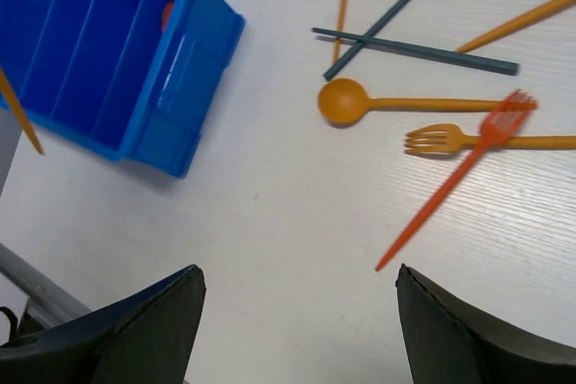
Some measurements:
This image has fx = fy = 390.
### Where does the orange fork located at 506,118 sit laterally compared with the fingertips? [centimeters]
right 14.7 cm

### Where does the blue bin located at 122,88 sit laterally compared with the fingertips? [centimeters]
left 20.9 cm

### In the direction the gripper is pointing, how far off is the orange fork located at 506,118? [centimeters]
16.7 cm

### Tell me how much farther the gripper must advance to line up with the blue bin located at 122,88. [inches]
12.0 in

